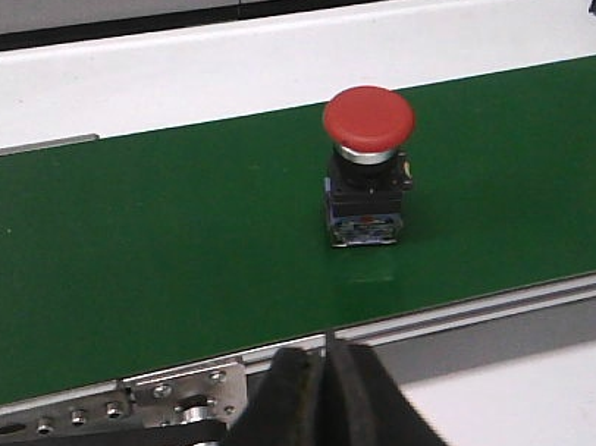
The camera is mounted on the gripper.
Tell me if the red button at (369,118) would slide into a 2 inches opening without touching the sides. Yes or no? Yes
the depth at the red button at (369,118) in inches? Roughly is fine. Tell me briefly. Depth: 12 inches.
